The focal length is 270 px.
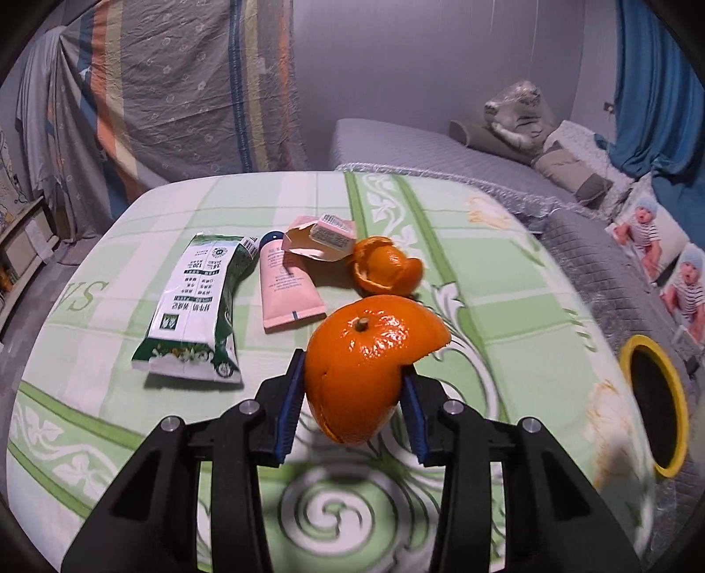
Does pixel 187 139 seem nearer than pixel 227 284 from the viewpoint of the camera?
No

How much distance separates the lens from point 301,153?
51.27 inches

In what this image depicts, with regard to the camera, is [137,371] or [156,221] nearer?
[137,371]

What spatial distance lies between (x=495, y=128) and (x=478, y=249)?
1654mm

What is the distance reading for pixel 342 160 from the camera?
881mm

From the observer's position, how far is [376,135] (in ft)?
4.032

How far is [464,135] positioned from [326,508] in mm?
1844

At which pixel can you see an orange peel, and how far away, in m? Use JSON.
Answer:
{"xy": [361, 366], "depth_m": 0.090}

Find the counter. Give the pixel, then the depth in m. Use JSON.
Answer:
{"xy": [132, 247], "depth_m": 0.270}

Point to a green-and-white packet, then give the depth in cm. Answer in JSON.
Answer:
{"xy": [196, 309], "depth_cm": 17.7}

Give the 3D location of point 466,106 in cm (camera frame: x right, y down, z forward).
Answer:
(79.9, -126.4, 147.1)

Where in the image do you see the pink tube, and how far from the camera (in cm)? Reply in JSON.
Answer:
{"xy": [284, 287], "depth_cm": 22.3}

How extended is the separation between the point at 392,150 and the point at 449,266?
3.083 feet

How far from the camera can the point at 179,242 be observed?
280 mm

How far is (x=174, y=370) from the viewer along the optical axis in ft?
0.509

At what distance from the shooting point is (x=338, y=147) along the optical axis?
101.2cm

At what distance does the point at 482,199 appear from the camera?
41.8cm

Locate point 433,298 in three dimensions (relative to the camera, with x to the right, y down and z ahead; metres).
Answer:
(0.077, 0.011, 0.250)

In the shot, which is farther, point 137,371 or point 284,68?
point 284,68

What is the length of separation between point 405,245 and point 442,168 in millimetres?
810

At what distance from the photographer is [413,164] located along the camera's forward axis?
916 mm
